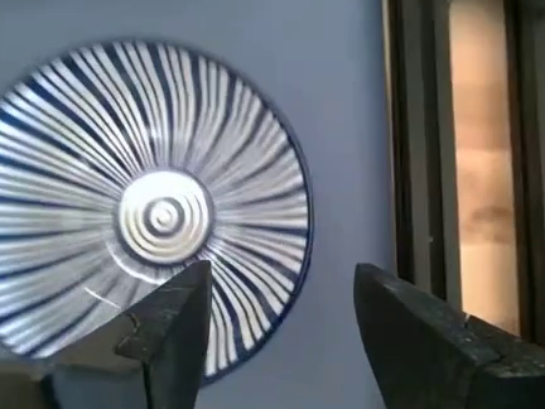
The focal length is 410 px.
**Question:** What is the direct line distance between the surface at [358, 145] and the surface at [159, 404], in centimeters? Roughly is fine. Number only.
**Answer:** 15

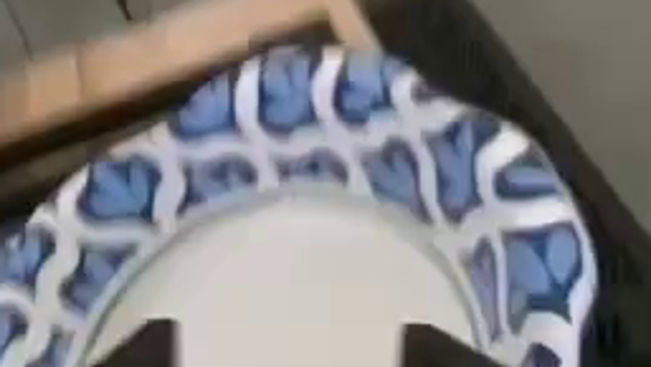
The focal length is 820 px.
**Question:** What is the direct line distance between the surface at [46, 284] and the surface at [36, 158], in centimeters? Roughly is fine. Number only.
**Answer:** 39

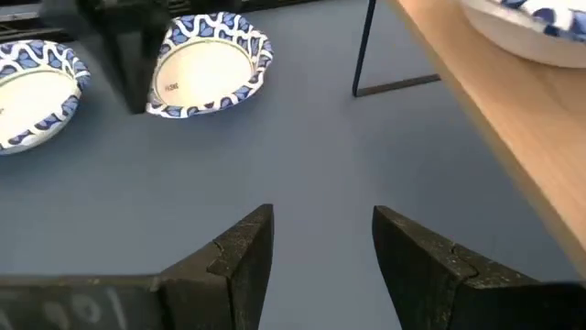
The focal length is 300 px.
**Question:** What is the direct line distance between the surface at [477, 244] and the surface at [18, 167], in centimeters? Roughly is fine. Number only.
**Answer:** 52

